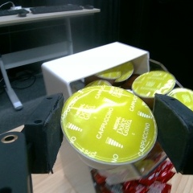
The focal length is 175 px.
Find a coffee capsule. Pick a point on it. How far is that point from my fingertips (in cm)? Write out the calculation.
Where the fingertips would meet: pixel (106, 108), depth ≈ 11.4 cm
Coffee capsule: pixel (108, 124), depth ≈ 8.8 cm
Forward = object depth − fingertip depth = 8.8 − 11.4 = -2.6 cm
Right of the fingertips ≈ -0.1 cm
Down from the fingertips ≈ 0.6 cm
Total distance = √(forward² + right² + down²) = √((-2.6)² + (-0.1)² + 0.6²) = 2.7 cm
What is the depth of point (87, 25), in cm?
198.2
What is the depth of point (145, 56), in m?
0.257
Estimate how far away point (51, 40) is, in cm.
190.8
